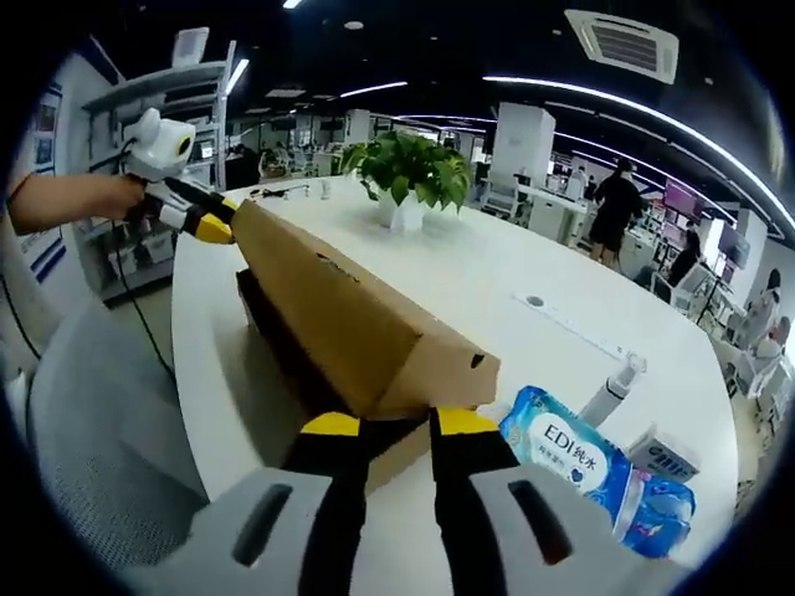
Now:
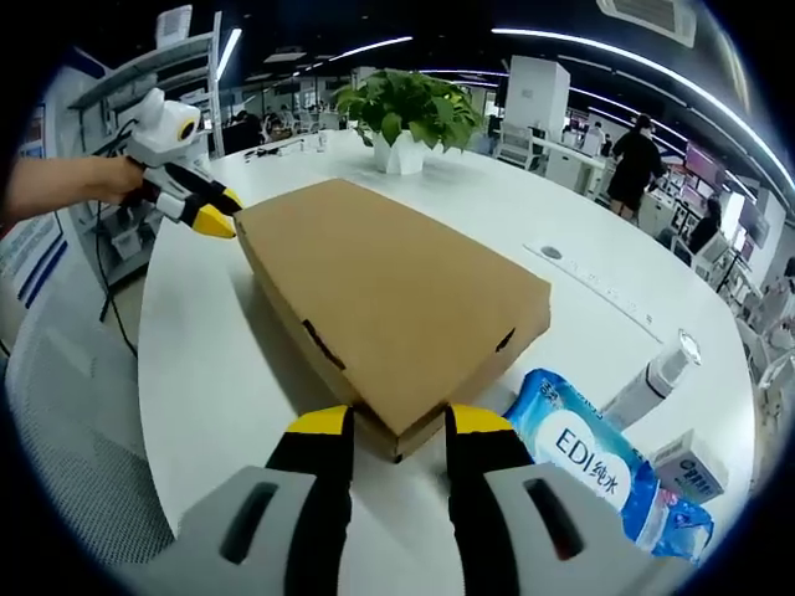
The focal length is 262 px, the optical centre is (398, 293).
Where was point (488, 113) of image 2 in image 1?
[475, 160]
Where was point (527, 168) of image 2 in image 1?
[512, 216]
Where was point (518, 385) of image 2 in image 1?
[513, 398]
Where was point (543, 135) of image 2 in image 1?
[528, 182]
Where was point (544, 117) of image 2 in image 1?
[530, 163]
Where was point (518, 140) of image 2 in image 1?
[504, 189]
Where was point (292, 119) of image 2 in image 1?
[287, 157]
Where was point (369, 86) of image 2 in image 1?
[380, 147]
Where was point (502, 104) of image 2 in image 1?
[489, 151]
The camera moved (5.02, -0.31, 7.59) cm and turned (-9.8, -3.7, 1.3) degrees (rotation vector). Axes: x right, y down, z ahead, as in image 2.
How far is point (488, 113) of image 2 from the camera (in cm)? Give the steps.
In image 1: (475, 160)
Lens distortion: too large to triangulate
Estimated depth: about 459.5 cm
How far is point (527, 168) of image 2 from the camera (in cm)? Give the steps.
In image 1: (512, 216)
Lens distortion: too large to triangulate
Estimated depth: about 260.0 cm
